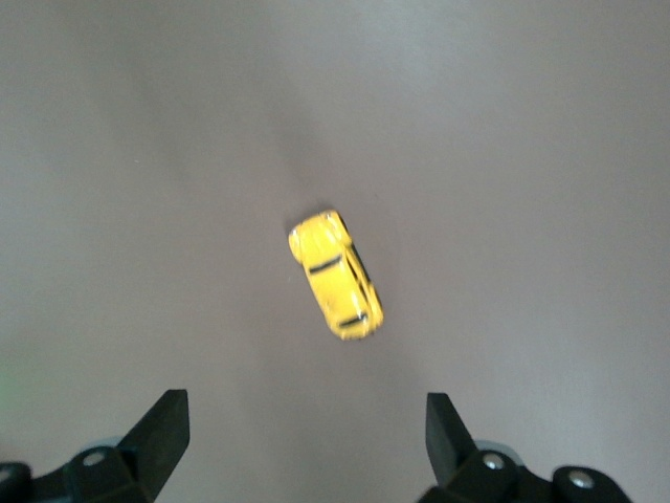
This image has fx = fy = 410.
need width of the yellow beetle car
(in centimeters) A rough figure will do.
Somewhere near 4 centimeters.

The yellow beetle car is how far from the camera? (in centimeters) A rough figure will do.
That's 31 centimeters.

